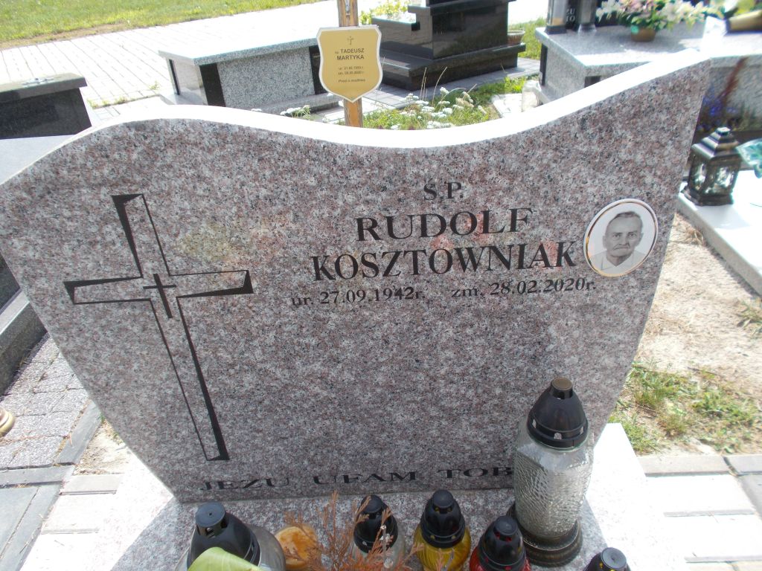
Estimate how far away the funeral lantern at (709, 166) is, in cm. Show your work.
Edge pixels: (722, 126), (706, 206)
Physical span ≈ 33.4 cm
Span in pixels = sqrt((722 - 706)^2 + (206 - 126)^2) = 82 px
Focal length ≈ 570 px
Distance = focal length * physical span / span in pixels = 570 * 33.4 / 82 = 232.2 cm
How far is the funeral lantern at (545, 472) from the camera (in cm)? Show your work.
Edge pixels: (564, 377), (539, 566)
Physical span ≈ 29.6 cm
Span in pixels = sqrt((564 - 539)^2 + (566 - 377)^2) = 191 px
Distance = focal length * physical span / span in pixels = 570 * 29.6 / 191 = 88.3 cm
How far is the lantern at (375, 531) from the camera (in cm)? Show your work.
Edge pixels: (385, 502), (385, 566)
Physical span ≈ 9.9 cm
Span in pixels = 566 - 502 = 64 px
Distance = focal length * physical span / span in pixels = 570 * 9.9 / 64 = 88.2 cm
